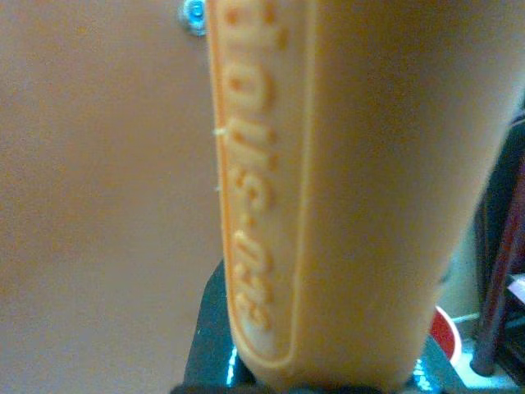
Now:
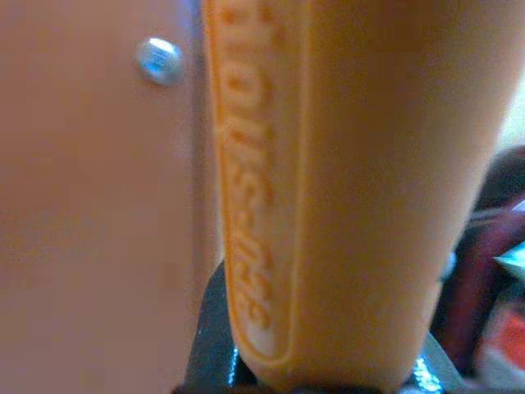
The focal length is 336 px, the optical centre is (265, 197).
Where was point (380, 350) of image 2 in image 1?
moved
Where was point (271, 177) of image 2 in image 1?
moved
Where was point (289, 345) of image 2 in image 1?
moved
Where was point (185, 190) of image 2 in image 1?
hidden
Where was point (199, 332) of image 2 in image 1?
on the gripper
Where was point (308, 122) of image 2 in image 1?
moved
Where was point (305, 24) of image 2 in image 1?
moved
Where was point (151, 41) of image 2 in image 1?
out of view
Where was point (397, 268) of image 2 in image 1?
moved
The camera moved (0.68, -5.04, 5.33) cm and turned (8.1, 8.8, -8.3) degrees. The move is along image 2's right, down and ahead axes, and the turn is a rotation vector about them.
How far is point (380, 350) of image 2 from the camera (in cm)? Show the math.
Match in image 1: it moved, so can't triangulate
Depth by eye ≈ 5.7 cm
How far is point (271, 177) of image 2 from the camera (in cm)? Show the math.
Match in image 1: it moved, so can't triangulate
Depth by eye ≈ 5.1 cm
